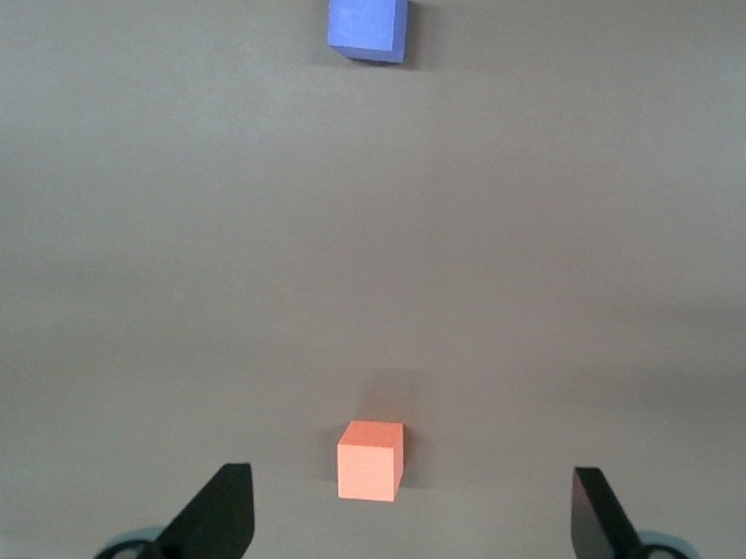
Scanning the camera image from right to left, does the blue block at pixel (x=370, y=6) show up later than the gripper?
yes
If this photo were mirrored horizontally, on which side of the orange block at pixel (x=370, y=449) would the gripper appear, left or right?
left
If this image were a map with north pointing down, which of the orange block at pixel (x=370, y=449) or the blue block at pixel (x=370, y=6) would lie further north?
the orange block
